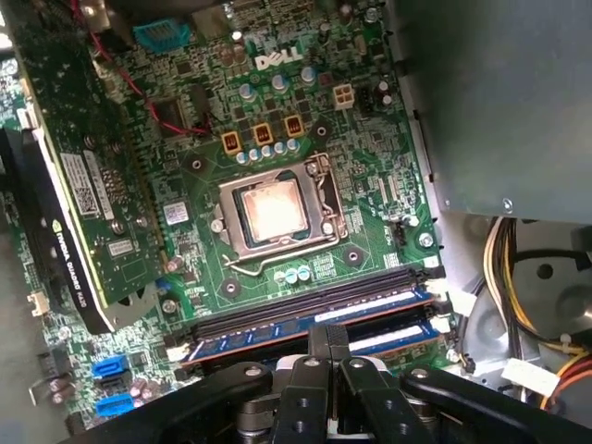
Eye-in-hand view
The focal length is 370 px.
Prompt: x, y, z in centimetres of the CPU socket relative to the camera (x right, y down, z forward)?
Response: [-0.8, -0.7, 21.0]

